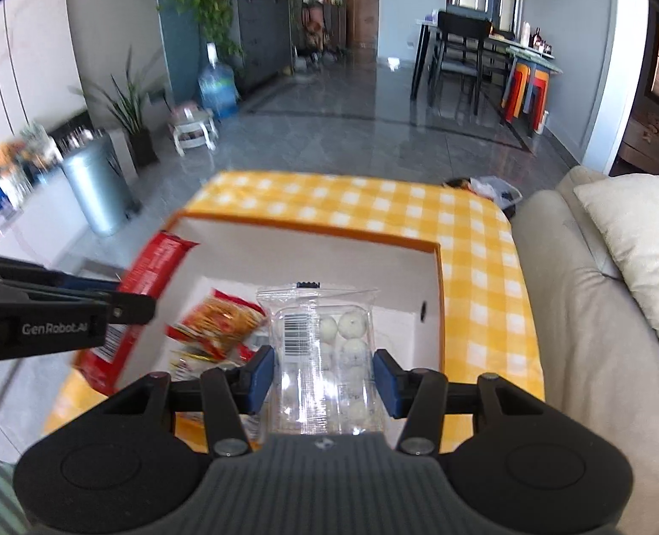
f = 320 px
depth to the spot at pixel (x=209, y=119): 161.6 centimetres
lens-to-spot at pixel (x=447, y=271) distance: 41.3 centimetres
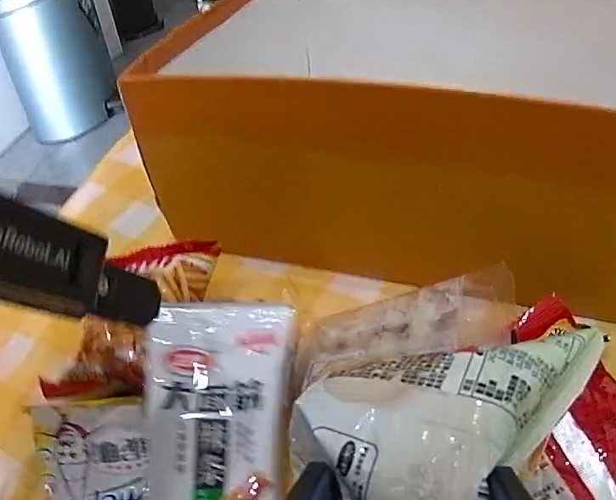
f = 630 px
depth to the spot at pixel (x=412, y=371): 13.5 centimetres
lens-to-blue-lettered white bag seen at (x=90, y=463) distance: 23.4 centimetres
